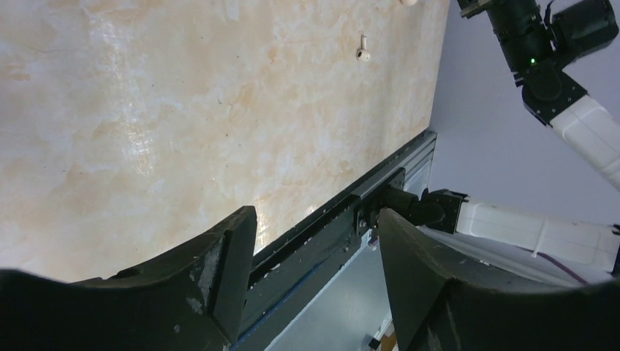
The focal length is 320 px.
Operator: The pale cream earbud at column 363, row 55: nearer than 10 cm to the end effector's fingertips? (yes/no)
Robot: No.
